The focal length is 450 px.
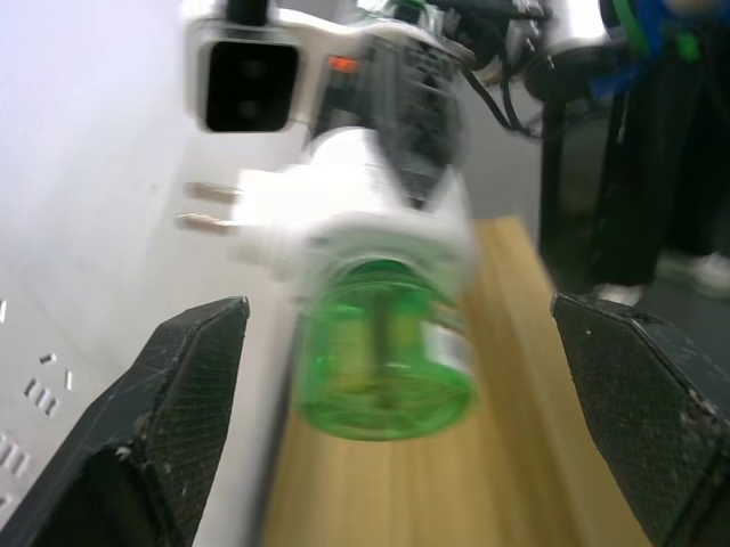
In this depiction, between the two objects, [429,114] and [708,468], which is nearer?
[708,468]

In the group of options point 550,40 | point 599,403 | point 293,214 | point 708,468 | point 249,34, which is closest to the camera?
point 708,468

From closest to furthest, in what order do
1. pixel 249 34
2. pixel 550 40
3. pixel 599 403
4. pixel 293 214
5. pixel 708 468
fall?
pixel 708 468 → pixel 599 403 → pixel 293 214 → pixel 249 34 → pixel 550 40

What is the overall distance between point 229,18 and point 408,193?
0.118 meters

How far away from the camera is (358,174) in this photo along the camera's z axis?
11.8 centimetres

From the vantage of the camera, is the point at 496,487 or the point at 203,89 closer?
the point at 203,89

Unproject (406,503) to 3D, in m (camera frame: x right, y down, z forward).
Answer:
(0.029, 0.152, 0.297)

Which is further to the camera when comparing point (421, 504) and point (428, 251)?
point (421, 504)

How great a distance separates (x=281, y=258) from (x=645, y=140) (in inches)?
37.13

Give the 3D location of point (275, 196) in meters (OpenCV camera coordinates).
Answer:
(-0.024, -0.021, 0.122)

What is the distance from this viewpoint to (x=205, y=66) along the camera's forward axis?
0.578 feet

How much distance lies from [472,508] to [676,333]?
25.6cm

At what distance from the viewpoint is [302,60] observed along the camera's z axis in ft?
0.608

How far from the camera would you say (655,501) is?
67 millimetres

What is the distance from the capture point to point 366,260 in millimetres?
105

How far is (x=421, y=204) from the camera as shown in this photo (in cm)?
11.4

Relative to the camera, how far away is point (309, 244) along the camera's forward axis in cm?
11.0

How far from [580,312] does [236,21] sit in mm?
165

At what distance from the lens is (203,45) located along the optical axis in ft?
0.560

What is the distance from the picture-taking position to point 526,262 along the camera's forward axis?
0.486m

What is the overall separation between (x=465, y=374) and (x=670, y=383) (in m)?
0.032

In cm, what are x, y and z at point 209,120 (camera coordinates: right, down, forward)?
(-6.6, -6.6, 19.3)

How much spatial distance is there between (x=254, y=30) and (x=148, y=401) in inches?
6.43
